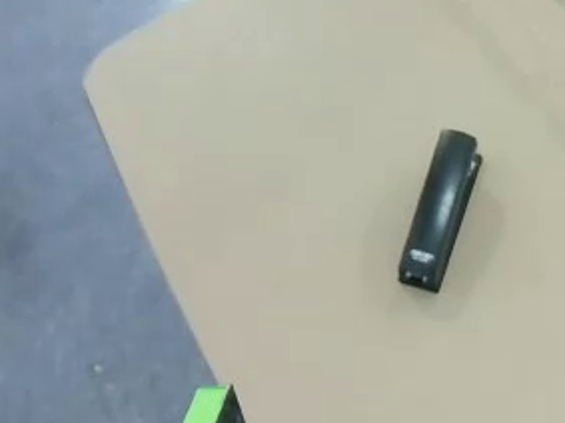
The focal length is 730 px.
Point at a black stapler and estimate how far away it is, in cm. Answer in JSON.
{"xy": [454, 168], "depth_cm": 53.4}
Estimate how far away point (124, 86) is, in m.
0.655
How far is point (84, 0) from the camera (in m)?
1.932
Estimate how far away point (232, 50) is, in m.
0.657
